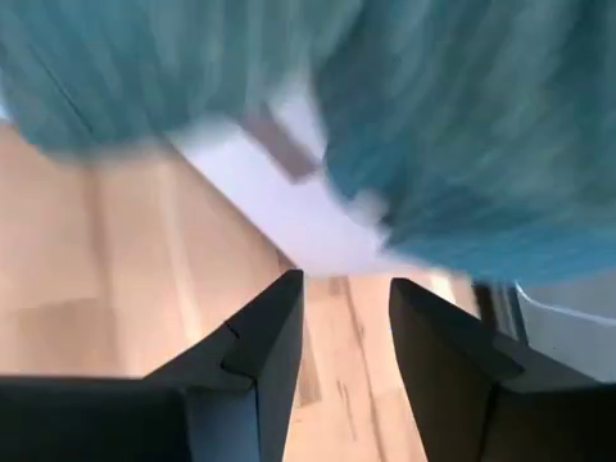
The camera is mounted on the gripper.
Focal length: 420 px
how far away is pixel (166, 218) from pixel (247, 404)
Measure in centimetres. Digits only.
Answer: 23.6
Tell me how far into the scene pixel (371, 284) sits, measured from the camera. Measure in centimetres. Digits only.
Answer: 34.6
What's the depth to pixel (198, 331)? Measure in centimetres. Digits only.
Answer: 27.0
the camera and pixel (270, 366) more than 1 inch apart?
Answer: yes
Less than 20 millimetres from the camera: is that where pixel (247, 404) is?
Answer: no
